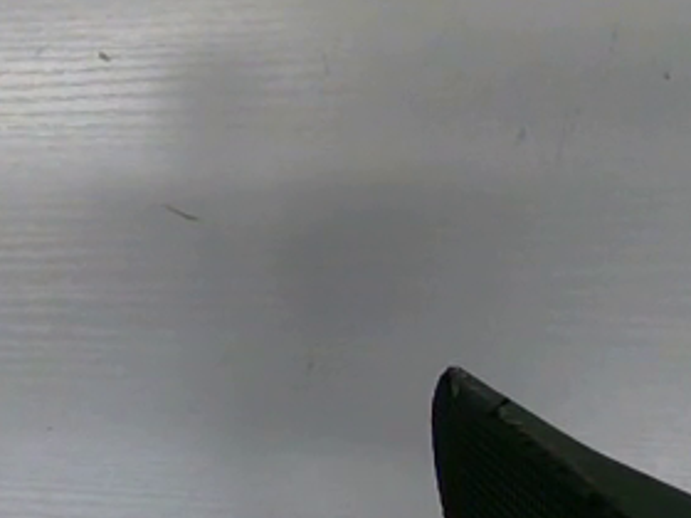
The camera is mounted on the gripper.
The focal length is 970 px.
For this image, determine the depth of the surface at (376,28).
about 321mm
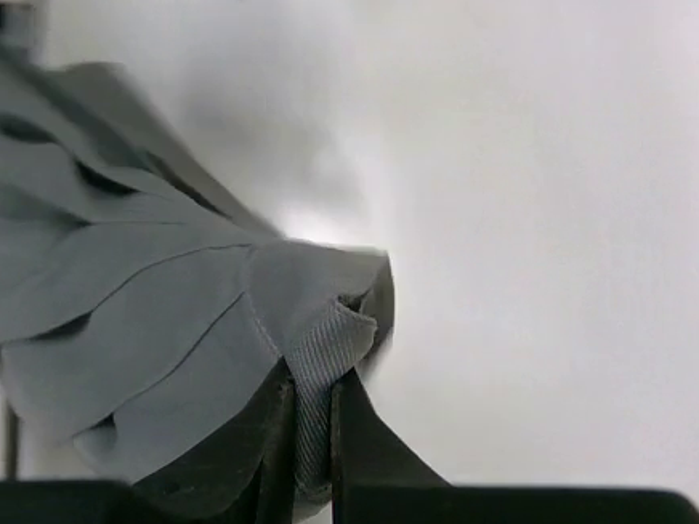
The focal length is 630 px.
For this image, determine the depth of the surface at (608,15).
about 614mm
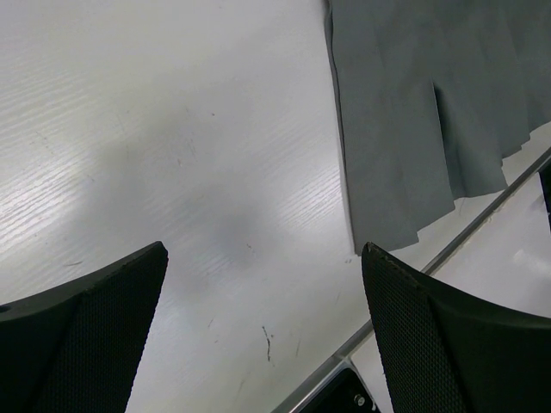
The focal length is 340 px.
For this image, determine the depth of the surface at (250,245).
about 323mm
